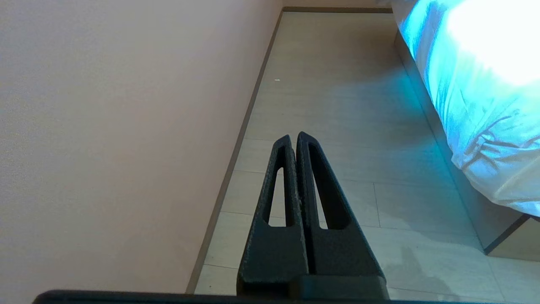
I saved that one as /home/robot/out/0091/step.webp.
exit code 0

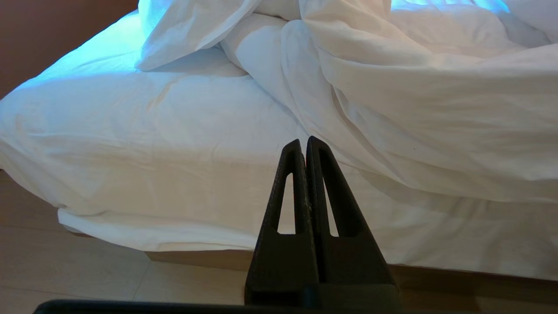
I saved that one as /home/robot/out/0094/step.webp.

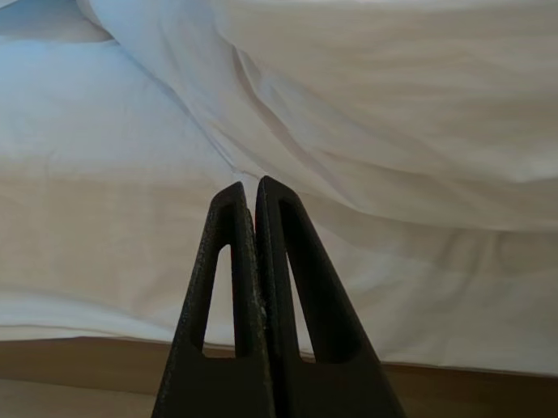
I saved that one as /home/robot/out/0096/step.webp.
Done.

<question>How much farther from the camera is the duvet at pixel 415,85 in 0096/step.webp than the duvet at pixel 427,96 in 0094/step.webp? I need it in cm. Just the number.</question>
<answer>7.0</answer>
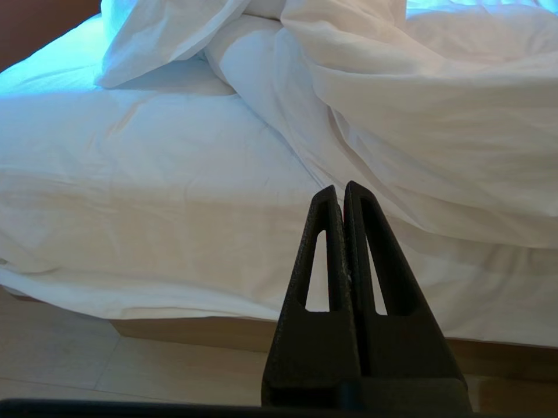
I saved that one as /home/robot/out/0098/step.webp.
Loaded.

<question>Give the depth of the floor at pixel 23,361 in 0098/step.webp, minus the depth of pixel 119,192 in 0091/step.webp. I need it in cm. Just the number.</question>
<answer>49.0</answer>
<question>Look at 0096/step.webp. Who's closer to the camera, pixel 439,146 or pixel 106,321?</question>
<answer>pixel 439,146</answer>
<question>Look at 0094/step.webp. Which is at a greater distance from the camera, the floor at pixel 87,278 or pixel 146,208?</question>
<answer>floor at pixel 87,278</answer>
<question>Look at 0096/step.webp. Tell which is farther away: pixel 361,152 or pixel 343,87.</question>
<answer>pixel 361,152</answer>
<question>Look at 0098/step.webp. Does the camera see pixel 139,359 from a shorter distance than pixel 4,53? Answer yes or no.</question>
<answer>yes</answer>
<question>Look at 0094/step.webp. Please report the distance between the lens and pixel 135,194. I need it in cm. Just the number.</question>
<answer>55.4</answer>
